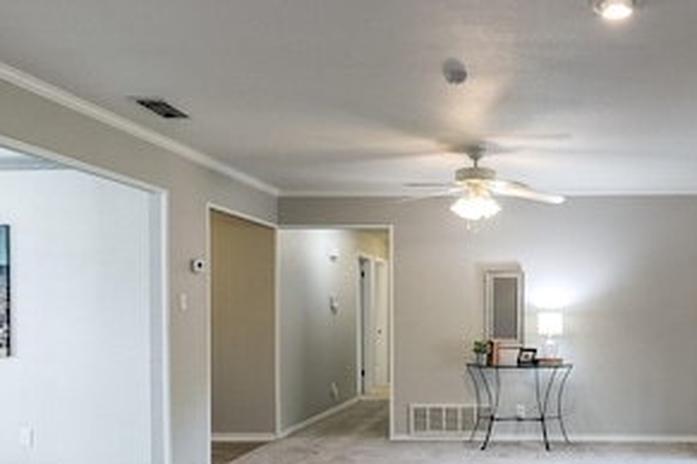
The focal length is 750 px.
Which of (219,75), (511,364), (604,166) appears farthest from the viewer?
(511,364)

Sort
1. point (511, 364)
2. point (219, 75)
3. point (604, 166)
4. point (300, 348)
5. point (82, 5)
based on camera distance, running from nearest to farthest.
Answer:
1. point (82, 5)
2. point (219, 75)
3. point (604, 166)
4. point (511, 364)
5. point (300, 348)

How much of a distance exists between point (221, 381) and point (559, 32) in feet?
18.0

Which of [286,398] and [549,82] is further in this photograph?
[286,398]

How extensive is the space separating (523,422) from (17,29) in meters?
5.17

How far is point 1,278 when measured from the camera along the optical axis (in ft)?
20.9

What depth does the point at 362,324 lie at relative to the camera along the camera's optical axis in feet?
36.0

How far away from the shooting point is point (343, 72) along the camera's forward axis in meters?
3.85

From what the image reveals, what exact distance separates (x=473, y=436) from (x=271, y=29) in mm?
4763

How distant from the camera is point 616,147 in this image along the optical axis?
202 inches

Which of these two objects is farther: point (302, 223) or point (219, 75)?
point (302, 223)

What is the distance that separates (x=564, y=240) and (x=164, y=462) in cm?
398

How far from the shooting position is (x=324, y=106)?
14.7 feet

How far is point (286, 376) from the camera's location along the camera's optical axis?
779cm

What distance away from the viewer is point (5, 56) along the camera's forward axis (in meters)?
3.92

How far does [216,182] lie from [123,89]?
6.83ft

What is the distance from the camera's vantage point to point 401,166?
607cm

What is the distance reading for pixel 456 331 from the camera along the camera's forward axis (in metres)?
7.19

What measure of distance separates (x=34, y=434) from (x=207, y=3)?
4.27m

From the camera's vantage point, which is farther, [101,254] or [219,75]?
[101,254]

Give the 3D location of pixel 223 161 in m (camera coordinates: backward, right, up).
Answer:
(-6.26, -0.91, 0.51)

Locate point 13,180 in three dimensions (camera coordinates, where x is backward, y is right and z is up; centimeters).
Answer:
(-643, -246, 33)

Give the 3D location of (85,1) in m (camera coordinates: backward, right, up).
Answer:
(-3.21, -0.94, 0.83)
